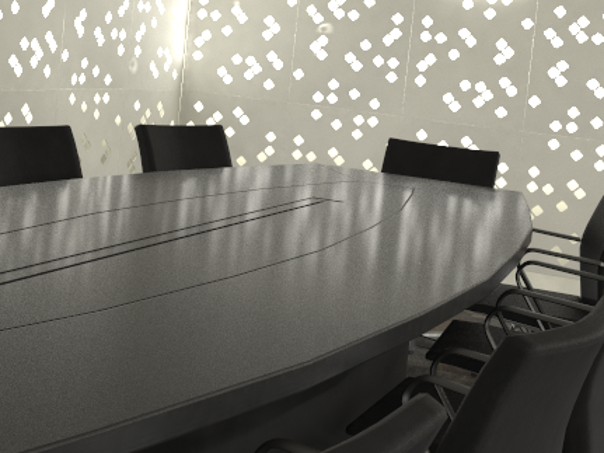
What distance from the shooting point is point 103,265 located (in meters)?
2.16

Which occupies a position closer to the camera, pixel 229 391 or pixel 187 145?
pixel 229 391

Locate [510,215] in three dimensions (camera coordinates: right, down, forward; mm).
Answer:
(577, -32, 3429)

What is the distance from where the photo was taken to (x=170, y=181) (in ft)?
11.1

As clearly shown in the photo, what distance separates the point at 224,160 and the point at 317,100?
2.12m

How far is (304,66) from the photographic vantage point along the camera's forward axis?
243 inches

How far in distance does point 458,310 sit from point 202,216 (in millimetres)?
788

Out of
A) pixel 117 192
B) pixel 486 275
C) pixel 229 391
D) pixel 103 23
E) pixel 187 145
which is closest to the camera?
pixel 229 391

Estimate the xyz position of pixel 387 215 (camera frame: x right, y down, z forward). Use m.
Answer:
(0.22, -0.03, 3.17)

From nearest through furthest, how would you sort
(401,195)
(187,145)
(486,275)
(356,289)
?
(356,289), (486,275), (401,195), (187,145)

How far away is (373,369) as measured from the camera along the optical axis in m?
2.87

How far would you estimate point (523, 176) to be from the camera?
19.1ft

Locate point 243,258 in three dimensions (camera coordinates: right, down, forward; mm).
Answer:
(-110, 59, 2354)

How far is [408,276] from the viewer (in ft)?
7.68

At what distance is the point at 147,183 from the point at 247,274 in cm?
117

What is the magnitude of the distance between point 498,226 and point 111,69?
2.99m

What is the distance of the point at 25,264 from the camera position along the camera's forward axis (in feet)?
6.89

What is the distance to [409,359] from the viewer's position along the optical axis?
4.41 metres

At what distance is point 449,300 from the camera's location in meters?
2.17

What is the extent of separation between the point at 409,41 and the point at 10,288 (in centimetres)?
427

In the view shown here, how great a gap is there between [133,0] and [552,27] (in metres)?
1.96

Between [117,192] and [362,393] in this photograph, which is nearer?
[362,393]

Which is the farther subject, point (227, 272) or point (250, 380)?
point (227, 272)
